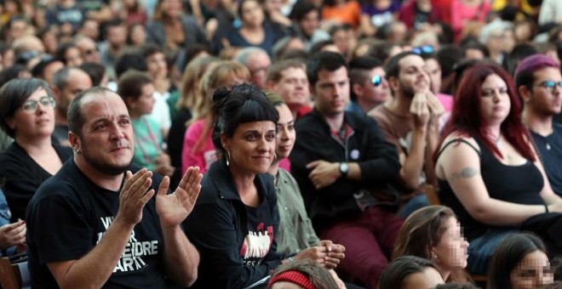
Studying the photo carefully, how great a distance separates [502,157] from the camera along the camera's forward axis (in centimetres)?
1018

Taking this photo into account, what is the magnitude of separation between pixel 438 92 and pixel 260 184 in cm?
595

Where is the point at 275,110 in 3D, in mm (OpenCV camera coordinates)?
(-24, -147, 8311)

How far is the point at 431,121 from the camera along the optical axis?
11.6 meters

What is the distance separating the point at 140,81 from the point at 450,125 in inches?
129

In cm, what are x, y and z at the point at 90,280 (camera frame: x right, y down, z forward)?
(-66, 47, 663)

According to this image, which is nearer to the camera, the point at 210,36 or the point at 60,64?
the point at 60,64

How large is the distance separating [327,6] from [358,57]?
10.8m

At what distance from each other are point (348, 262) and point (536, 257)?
8.28 feet

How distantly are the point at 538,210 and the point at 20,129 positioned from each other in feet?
9.03

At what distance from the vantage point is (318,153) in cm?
1077

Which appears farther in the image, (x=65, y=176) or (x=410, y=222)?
(x=410, y=222)

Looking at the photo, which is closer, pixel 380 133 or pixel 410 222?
pixel 410 222

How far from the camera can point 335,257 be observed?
307 inches

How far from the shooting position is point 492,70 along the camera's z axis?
10385 mm

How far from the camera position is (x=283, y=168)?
1027 cm

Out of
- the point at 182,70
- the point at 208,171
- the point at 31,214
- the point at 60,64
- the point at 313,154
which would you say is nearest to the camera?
the point at 31,214

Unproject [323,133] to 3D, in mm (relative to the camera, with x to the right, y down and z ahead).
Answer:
(239, -65, 10826)

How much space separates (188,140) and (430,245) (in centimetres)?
321

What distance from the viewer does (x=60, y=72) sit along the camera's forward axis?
12.1 m

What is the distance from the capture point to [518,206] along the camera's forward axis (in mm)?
9914

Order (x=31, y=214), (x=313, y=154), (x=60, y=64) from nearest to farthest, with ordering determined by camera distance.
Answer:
(x=31, y=214)
(x=313, y=154)
(x=60, y=64)

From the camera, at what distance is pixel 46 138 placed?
364 inches
